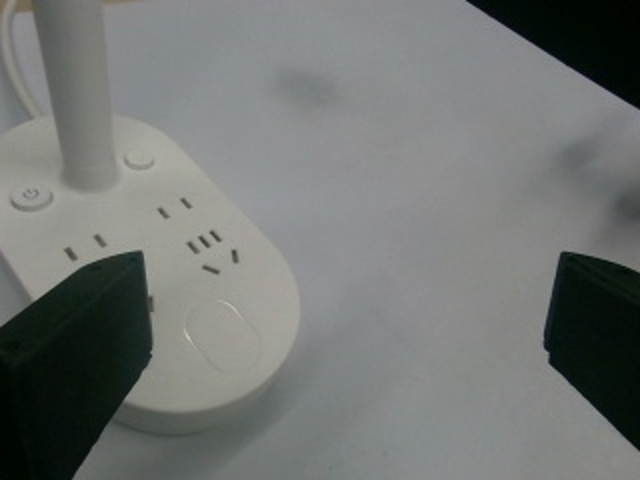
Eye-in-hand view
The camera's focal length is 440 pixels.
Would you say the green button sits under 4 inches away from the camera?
I can't spot any green button.
Which sits in front relative to the camera, the spot at pixel x=627, y=279 or the spot at pixel x=621, y=151? Reply in plain English.
The spot at pixel x=627, y=279 is closer.
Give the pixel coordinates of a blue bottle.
I don't see any blue bottle in this image.
Where in the image can you see the round power button?
x=29, y=197
Does the photo show a white cylindrical lamp post?
yes
